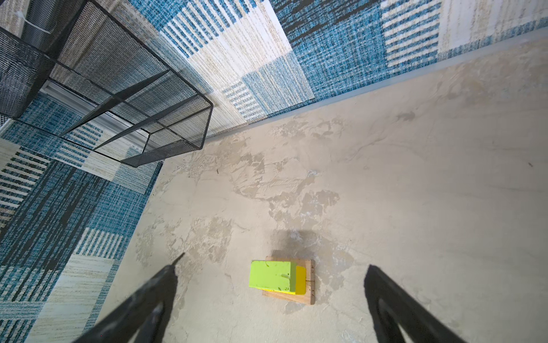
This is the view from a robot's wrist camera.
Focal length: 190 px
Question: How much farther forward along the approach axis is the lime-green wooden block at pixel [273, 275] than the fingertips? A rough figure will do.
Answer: 0.09 metres.

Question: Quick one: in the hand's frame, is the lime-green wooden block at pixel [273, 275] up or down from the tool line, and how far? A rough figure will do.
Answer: 0.13 metres down.

